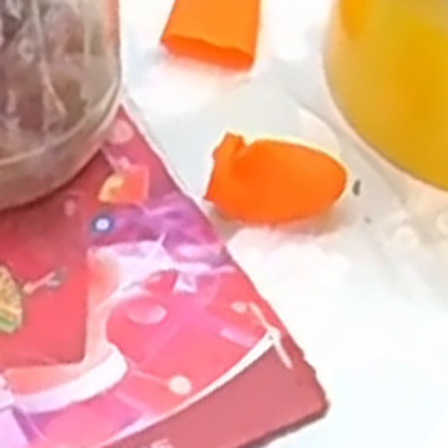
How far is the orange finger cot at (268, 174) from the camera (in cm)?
31.1
